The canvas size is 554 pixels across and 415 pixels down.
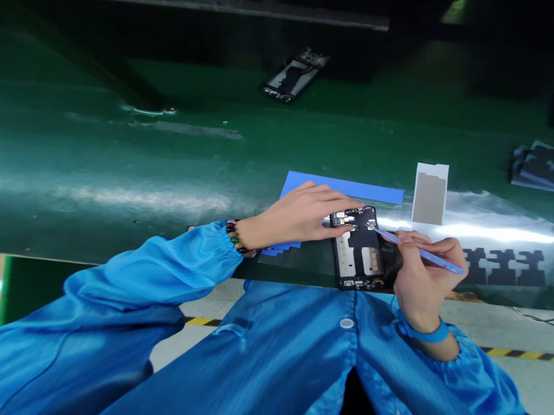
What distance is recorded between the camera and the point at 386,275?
251 mm

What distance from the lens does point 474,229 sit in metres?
0.243

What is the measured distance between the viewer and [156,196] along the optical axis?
0.337 meters

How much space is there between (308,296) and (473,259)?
11.19 inches

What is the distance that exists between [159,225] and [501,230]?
56.6 cm

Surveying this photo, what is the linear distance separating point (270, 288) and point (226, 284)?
776mm

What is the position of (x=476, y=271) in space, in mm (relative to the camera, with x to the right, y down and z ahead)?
(320, 137, 234)

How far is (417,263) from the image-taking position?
7.32 inches

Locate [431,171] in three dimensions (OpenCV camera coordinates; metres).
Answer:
(0.267, -0.084, 0.267)

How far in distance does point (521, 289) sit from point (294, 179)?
0.442 meters

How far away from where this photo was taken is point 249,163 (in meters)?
0.323

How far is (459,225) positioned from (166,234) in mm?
481

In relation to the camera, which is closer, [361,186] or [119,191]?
[361,186]

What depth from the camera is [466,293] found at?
0.237 metres

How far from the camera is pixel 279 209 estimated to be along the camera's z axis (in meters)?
0.236

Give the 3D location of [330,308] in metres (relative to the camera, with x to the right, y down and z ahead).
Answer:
(0.085, 0.210, 0.273)

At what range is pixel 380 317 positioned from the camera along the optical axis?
24.6cm

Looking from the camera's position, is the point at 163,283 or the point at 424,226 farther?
the point at 424,226

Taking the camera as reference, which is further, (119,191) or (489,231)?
(119,191)

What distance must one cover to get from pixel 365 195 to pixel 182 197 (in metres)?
0.304

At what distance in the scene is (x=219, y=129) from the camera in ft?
1.111
